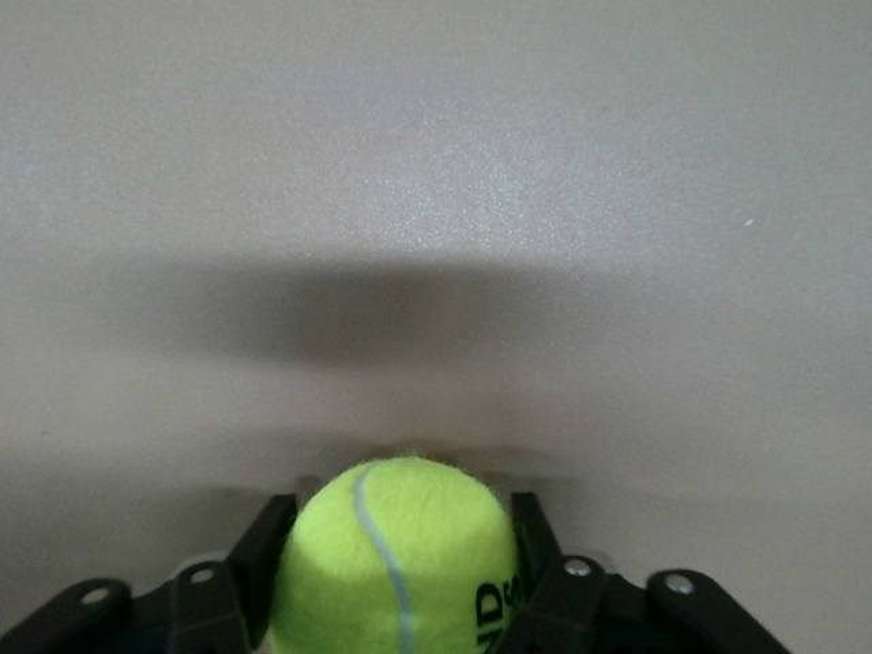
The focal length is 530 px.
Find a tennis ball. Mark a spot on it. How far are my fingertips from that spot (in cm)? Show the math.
Where the fingertips would meet: at (404, 521), depth: about 16.4 cm
Tennis ball: at (398, 564), depth: about 11.6 cm
Forward = object depth - fingertip depth = 11.6 - 16.4 = -4.8 cm
Right of the fingertips: about 0.2 cm
Down from the fingertips: about -0.8 cm
Total distance = sqrt(forward^2 + right^2 + down^2) = sqrt((-4.8)^2 + 0.2^2 + (-0.8)^2) = 4.9 cm
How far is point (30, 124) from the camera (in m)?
0.150
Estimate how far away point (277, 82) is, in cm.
14.8
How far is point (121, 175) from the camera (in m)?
0.152
